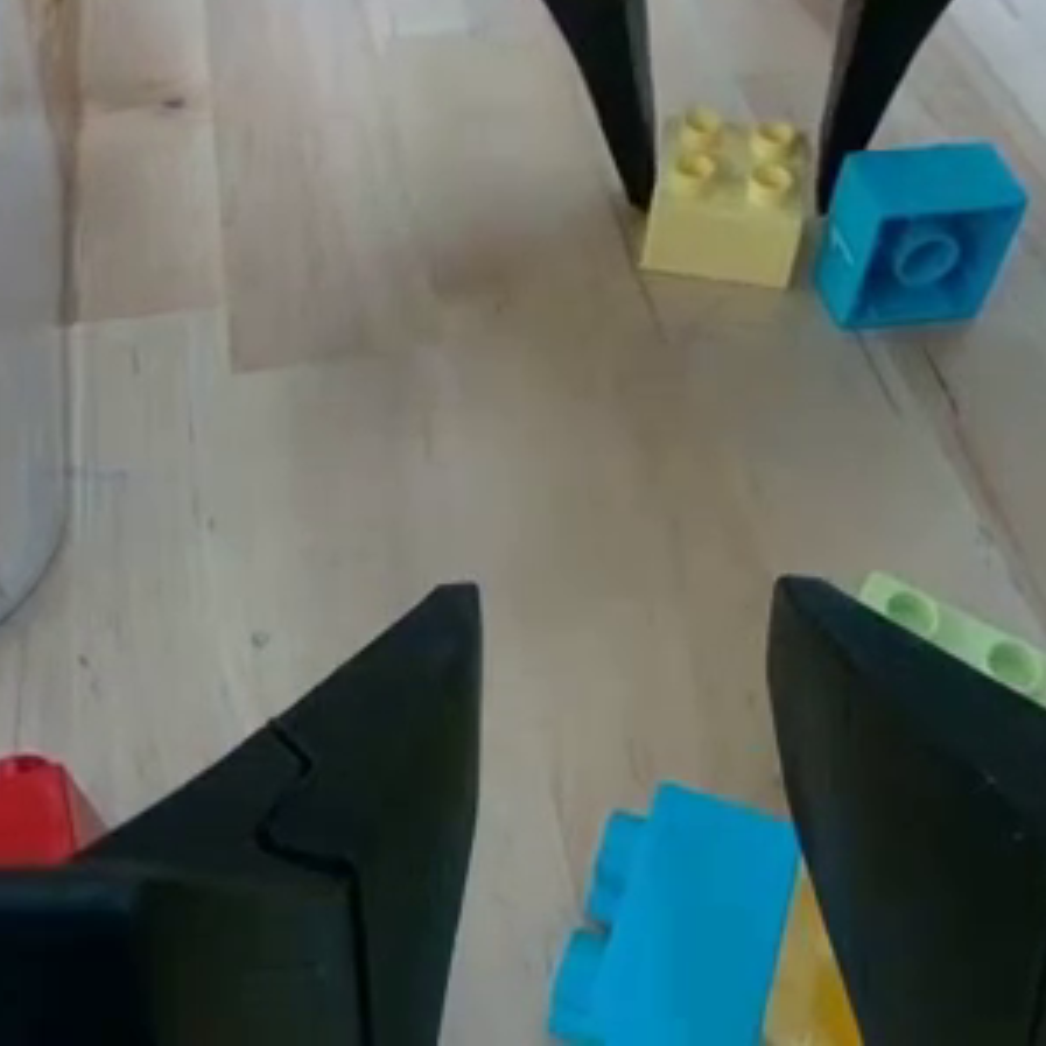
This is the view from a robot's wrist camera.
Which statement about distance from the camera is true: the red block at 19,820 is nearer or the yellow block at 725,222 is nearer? The red block is nearer
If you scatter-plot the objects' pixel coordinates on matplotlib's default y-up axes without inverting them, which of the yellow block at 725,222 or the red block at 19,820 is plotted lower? The yellow block
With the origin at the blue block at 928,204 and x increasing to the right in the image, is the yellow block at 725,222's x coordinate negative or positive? Negative
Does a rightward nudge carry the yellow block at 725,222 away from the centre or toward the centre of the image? Away from the centre
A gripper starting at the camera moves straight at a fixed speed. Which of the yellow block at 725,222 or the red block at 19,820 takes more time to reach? The yellow block
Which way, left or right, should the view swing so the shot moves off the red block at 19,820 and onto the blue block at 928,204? Right
